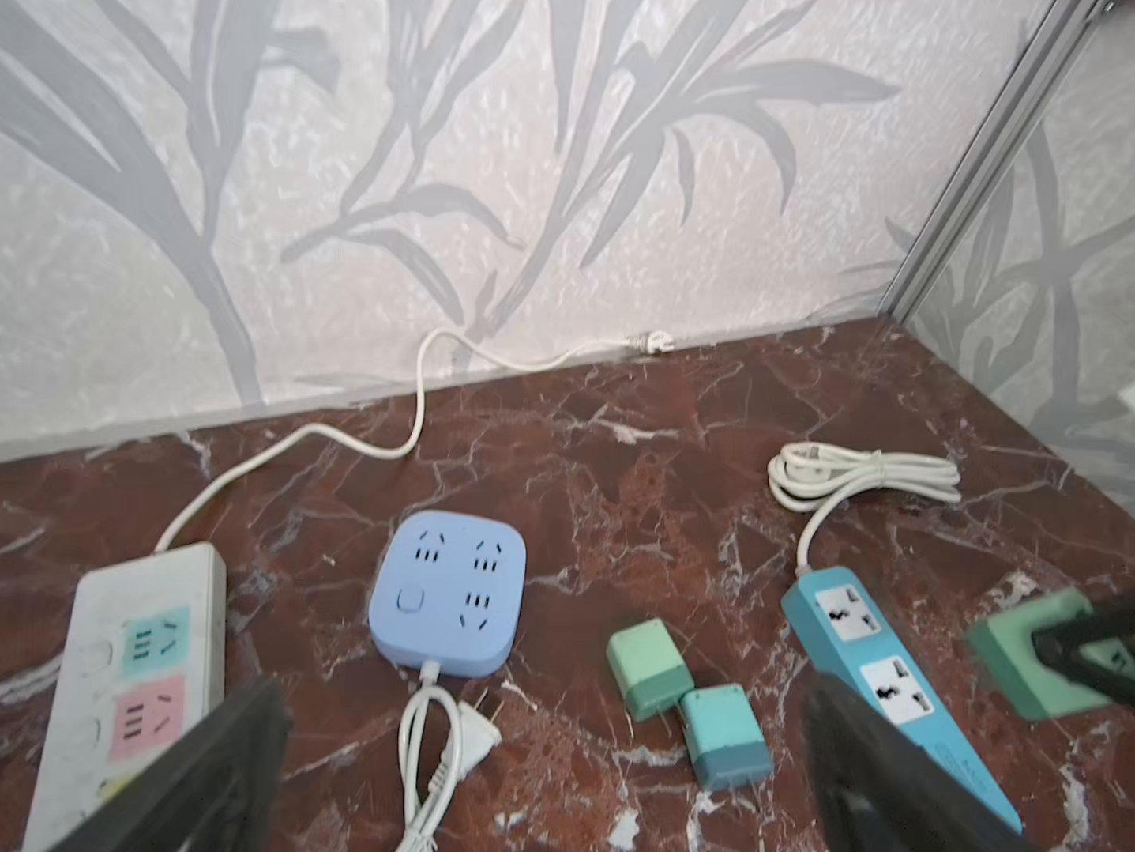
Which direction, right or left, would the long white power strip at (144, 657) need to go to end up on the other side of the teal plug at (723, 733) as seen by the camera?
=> right
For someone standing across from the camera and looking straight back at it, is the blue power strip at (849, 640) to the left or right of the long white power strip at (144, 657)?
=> left
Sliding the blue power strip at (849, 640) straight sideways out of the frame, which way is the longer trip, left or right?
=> left
